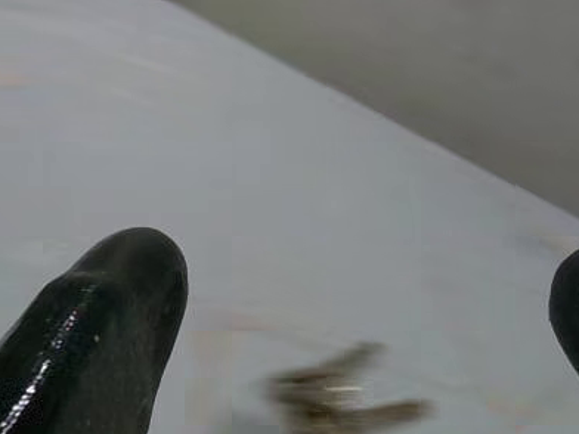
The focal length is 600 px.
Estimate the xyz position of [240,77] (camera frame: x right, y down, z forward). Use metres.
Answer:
(-0.056, -0.163, 0.703)

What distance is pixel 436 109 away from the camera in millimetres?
813

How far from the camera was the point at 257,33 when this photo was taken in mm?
995

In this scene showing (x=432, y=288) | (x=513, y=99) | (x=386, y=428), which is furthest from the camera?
(x=513, y=99)

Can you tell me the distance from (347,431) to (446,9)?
28.06 inches

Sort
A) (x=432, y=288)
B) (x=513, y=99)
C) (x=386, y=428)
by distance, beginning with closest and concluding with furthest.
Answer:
(x=386, y=428) < (x=432, y=288) < (x=513, y=99)

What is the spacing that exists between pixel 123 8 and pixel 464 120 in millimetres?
470

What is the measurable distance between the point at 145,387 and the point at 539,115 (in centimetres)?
80.0

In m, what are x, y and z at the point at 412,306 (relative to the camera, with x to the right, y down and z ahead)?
(0.062, 0.044, 0.295)

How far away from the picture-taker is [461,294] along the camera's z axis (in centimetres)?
32.2

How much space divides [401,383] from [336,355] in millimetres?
28

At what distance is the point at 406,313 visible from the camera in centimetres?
28.6

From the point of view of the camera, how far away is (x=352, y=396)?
0.731ft

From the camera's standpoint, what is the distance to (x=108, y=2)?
2.550 ft

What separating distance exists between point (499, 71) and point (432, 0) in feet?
0.439

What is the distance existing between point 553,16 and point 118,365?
0.835 metres

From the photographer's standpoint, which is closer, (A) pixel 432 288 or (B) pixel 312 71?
(A) pixel 432 288

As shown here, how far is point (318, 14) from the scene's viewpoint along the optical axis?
89.8cm

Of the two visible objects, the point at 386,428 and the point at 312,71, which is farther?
the point at 312,71

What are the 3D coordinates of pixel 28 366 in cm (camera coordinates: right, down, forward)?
(-2.7, 1.6, 6.4)

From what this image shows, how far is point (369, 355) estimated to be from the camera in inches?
9.76

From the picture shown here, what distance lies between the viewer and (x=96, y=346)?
6.9 centimetres
